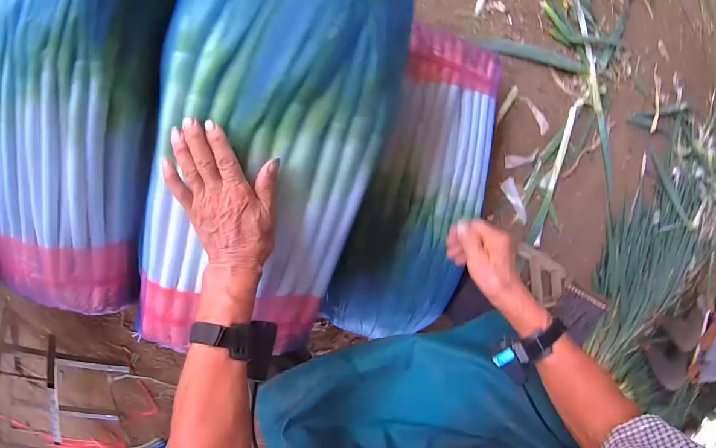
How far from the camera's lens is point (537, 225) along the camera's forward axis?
43.52 inches

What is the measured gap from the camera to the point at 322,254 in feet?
1.613

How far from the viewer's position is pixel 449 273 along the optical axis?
0.749m

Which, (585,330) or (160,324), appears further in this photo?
(585,330)

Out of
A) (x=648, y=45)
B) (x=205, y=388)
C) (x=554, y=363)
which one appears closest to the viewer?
(x=205, y=388)

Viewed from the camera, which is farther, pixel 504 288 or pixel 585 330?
pixel 585 330

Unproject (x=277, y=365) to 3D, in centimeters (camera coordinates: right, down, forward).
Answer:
(-15.0, 27.8, 67.6)

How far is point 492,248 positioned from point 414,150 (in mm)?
296

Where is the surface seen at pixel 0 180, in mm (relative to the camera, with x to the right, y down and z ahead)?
(-469, -43, 317)

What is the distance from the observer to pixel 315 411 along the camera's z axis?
1.849 feet

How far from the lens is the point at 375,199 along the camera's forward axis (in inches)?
27.30

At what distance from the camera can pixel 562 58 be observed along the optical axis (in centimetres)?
92.4

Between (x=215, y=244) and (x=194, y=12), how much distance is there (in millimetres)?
258

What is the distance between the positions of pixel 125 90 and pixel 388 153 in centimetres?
46.5

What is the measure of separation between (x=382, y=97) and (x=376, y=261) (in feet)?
1.187

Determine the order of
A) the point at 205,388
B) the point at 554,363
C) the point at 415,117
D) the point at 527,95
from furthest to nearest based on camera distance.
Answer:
the point at 527,95 → the point at 415,117 → the point at 554,363 → the point at 205,388

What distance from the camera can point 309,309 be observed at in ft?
1.751

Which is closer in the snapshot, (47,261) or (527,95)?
(47,261)

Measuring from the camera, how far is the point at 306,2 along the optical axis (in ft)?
1.083

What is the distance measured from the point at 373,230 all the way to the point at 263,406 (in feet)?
1.250

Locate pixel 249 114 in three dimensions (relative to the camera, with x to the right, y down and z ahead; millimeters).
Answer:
(-115, -115, 370)

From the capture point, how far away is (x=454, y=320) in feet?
2.571

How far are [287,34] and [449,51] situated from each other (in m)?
0.440
